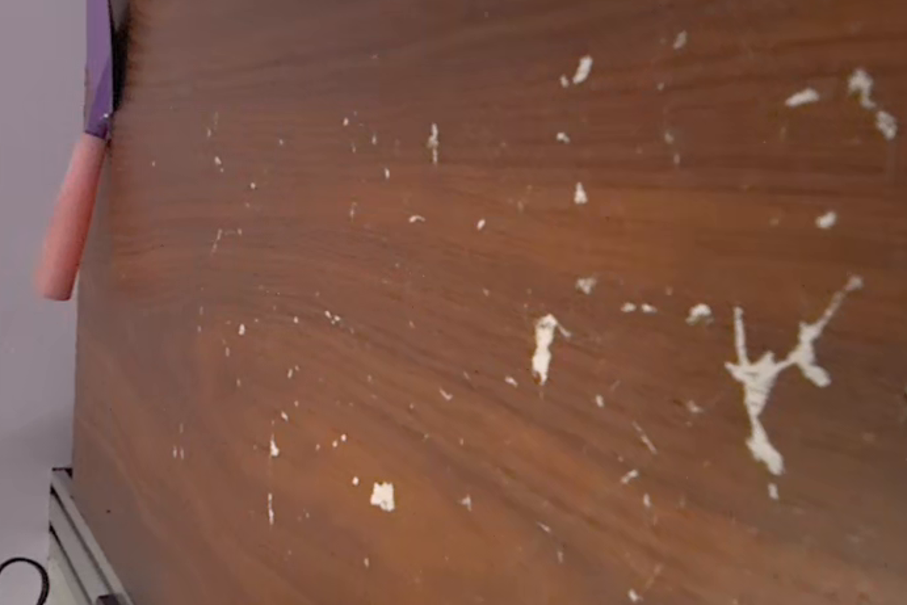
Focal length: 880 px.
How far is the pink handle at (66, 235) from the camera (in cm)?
52.4
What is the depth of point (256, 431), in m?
0.339
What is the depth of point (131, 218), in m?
0.502
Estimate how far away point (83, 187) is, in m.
0.558
